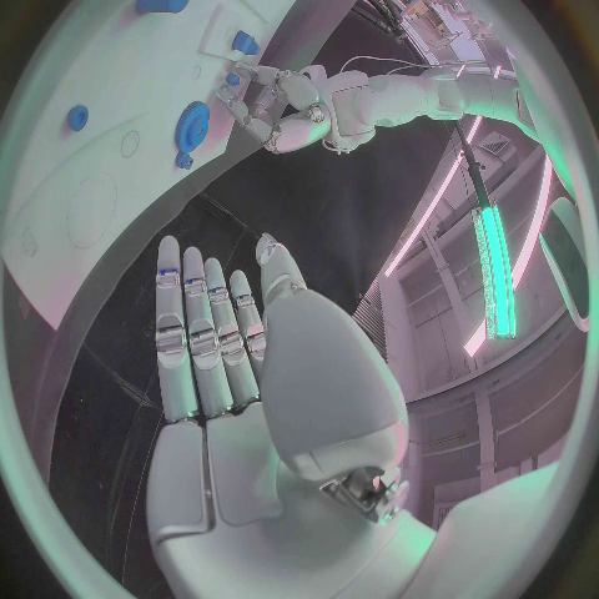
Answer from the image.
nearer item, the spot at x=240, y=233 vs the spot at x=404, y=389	the spot at x=240, y=233
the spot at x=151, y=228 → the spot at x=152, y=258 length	0.68 m
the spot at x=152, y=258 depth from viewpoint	0.67 m
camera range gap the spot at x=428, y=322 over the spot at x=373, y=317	0.52 m
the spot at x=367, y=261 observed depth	1.21 m
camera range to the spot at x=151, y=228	0.20 m
